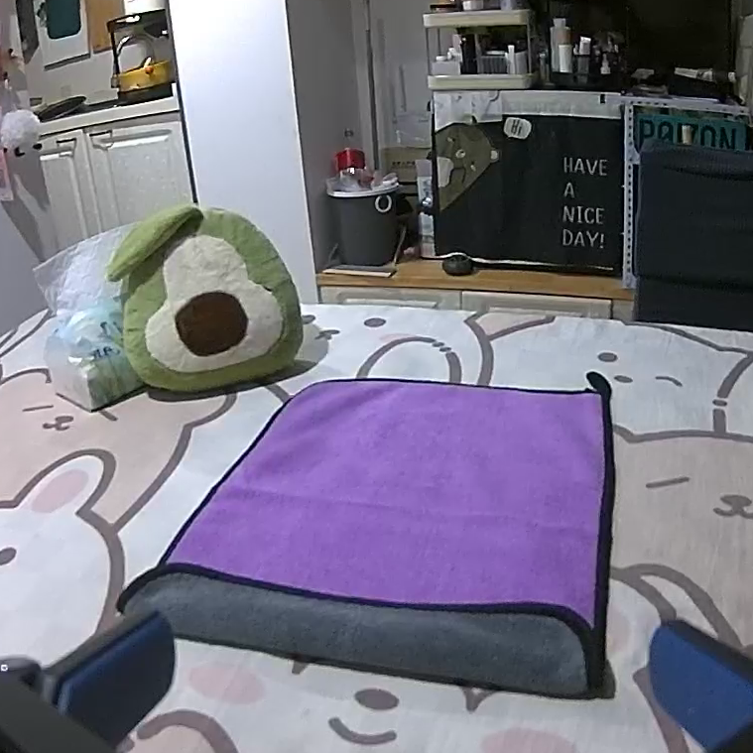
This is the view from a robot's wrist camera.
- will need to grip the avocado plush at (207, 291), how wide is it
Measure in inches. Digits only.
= 6.6
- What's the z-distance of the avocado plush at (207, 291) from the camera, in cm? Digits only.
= 67.7
